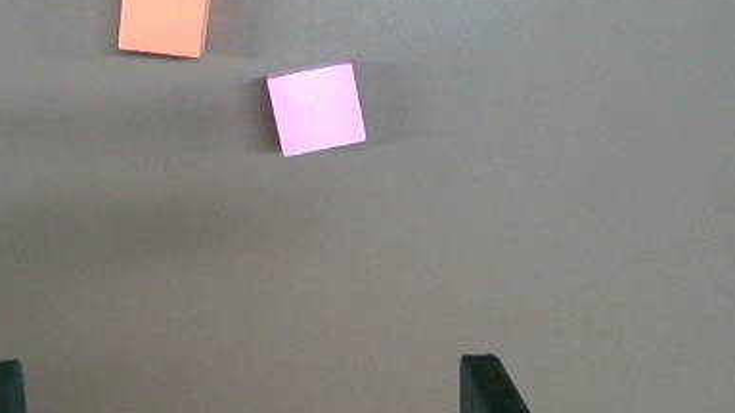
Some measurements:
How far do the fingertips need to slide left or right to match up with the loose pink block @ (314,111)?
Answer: Right: 3.0 centimetres
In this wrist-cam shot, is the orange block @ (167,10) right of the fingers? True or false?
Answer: False
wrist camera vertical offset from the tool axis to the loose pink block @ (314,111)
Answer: Up: 0.6 centimetres
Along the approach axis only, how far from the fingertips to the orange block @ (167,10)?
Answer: 38.0 centimetres
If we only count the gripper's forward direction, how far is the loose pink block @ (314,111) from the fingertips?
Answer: 38.0 centimetres
